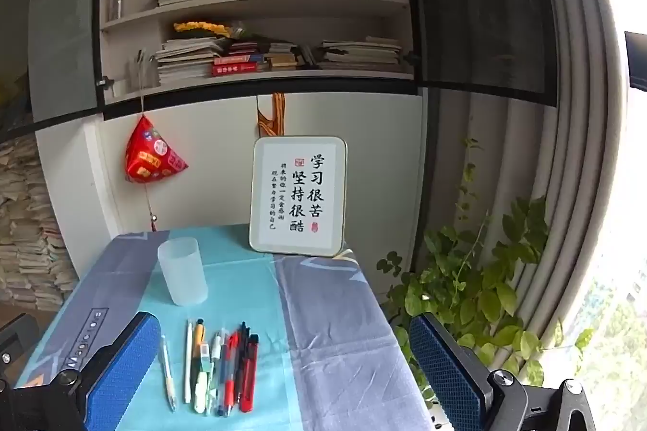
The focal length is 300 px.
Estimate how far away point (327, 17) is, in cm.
93.9
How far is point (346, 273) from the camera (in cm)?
53.3
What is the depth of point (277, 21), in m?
0.940
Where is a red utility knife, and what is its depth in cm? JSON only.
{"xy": [249, 379], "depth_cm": 33.0}
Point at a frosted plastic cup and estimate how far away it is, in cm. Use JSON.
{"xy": [180, 260], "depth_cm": 42.9}
